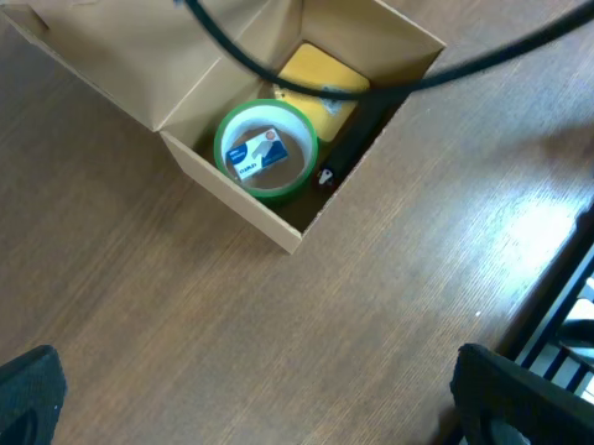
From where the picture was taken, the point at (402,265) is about 0.389 metres away.
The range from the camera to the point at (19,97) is 0.389 metres.
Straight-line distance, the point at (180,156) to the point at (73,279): 0.166 metres.
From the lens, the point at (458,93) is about 0.424 metres away.
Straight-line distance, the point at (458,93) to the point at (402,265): 0.188 metres.
